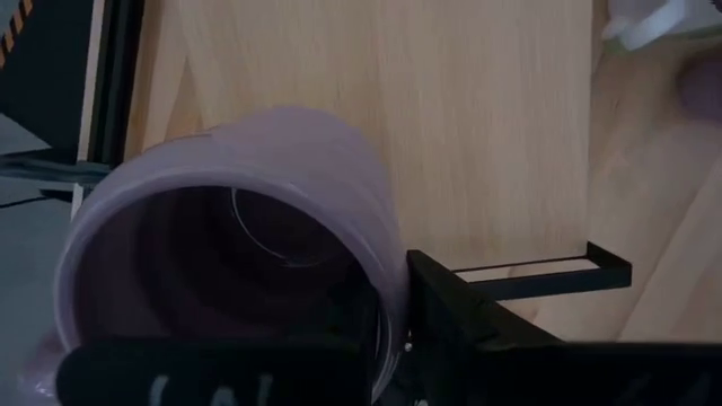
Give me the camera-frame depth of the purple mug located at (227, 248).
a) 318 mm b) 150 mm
b

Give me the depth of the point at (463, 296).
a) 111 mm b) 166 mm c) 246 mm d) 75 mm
d

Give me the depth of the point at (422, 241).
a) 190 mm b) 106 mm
a

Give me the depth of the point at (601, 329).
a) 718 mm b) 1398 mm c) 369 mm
c

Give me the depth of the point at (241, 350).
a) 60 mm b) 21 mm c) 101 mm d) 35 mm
d

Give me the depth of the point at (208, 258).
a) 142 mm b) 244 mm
a

